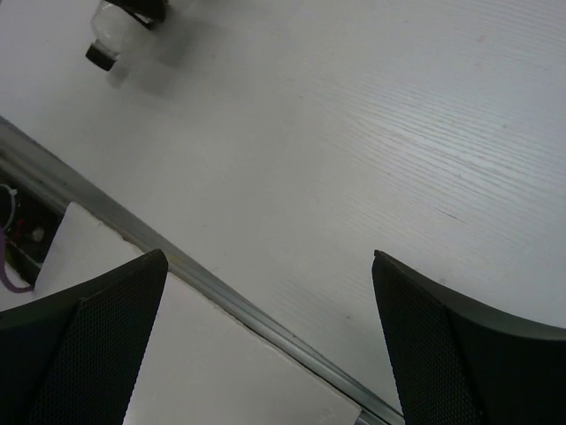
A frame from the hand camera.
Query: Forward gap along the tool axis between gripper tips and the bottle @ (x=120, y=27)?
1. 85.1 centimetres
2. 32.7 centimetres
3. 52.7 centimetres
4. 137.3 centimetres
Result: 2. 32.7 centimetres
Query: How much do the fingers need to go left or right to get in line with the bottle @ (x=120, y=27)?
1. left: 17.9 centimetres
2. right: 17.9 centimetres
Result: 1. left: 17.9 centimetres
